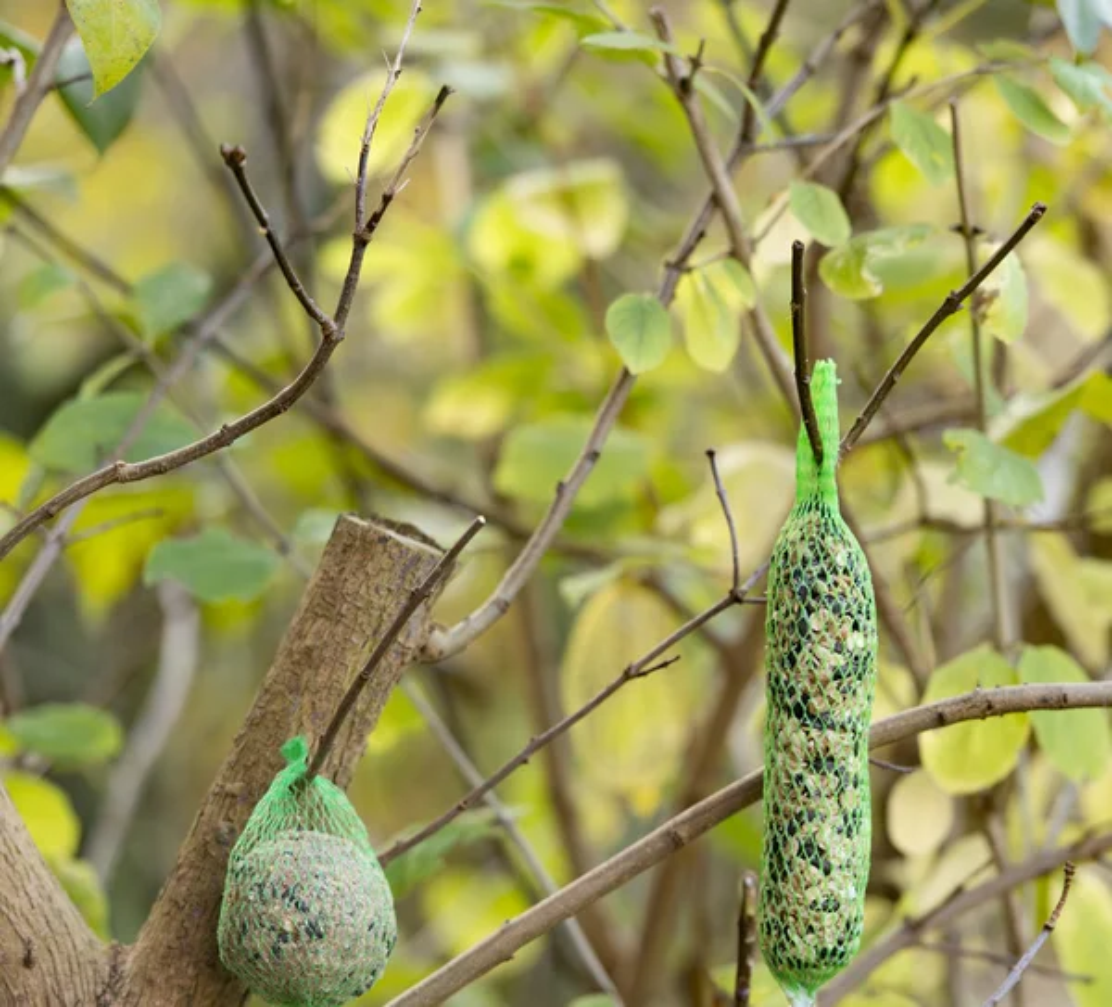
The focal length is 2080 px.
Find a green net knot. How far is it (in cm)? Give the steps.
Pixel: (827, 438)
Opposite edges: (814, 497), (827, 360)
Size in pixels = √((827 − 814)² + (497 − 360)²) = 138 px
Actual size ≈ 4.9 cm
Depth = focal length × actual size / size in pixels = 2080 × 4.9 / 138 = 73.9 cm
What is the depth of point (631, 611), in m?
1.27
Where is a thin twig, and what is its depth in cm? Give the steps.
Pixel: (983, 408)
Opposite edges: (953, 101), (1001, 653)
Size in pixels = √((1001 − 953)² + (653 − 101)²) = 554 px
Actual size ≈ 25.4 cm
Depth = focal length × actual size / size in pixels = 2080 × 25.4 / 554 = 95.4 cm
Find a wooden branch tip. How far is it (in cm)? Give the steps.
Pixel: (390, 640)
Opposite edges: (306, 777), (479, 516)
Size in pixels = √((479 − 306)² + (777 − 516)²) = 313 px
Actual size ≈ 11.1 cm
Depth = focal length × actual size / size in pixels = 2080 × 11.1 / 313 = 73.8 cm
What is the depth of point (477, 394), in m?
1.37
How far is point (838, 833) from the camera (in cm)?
73.6
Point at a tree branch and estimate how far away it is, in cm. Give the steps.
Pixel: (935, 323)
Opposite edges: (840, 453), (1042, 203)
Size in pixels = √((1042 − 840)² + (453 − 203)²) = 321 px
Actual size ≈ 11.3 cm
Depth = focal length × actual size / size in pixels = 2080 × 11.3 / 321 = 73.2 cm
